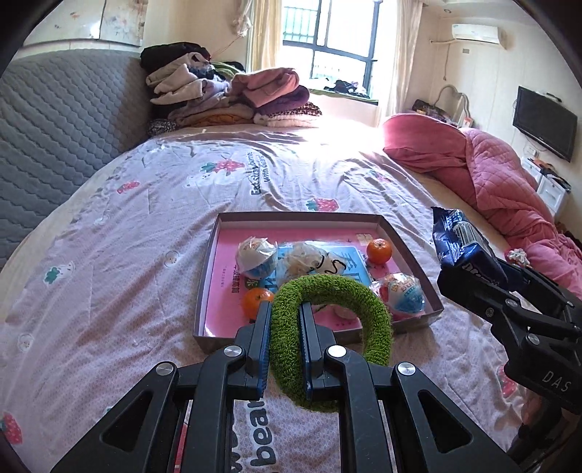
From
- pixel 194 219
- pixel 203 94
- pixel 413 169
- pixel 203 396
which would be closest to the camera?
pixel 203 396

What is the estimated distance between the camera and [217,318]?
9.55 inches

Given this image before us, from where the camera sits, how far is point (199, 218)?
37.3cm

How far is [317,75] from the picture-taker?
2.553 metres

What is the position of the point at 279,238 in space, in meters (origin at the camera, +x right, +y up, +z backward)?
(-0.013, 0.018, -0.363)

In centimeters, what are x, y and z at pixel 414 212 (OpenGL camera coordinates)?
(31.4, 9.2, -48.5)

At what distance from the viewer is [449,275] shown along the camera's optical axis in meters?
0.099

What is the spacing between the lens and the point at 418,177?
693mm

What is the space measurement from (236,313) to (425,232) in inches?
16.15

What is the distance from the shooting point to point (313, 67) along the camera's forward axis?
2.466 m

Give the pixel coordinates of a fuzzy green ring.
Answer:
[335,327]

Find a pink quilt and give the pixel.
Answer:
(501,174)

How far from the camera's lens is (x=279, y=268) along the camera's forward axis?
0.904ft

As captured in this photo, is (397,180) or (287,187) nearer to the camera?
(287,187)

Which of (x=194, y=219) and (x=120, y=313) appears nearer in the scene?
(x=120, y=313)

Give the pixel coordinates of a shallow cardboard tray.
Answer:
(209, 262)

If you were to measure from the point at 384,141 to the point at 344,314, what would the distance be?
2.770ft

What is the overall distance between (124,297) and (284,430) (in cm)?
25.1

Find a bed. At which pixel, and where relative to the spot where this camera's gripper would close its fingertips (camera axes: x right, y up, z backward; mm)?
(127,233), offset (-291, 65, -202)

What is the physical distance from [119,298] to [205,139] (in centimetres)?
70.3

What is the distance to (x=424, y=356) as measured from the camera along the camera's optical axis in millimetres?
214
